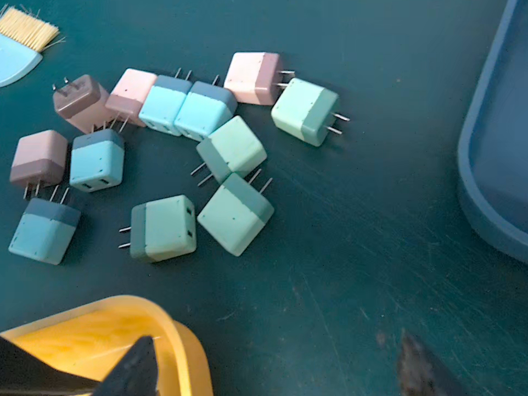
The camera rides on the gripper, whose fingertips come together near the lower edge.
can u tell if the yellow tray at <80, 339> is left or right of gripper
Left!
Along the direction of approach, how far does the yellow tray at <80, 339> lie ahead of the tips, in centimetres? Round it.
11 cm.
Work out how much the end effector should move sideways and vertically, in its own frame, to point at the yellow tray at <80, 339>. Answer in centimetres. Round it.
Left 13 cm, down 14 cm.
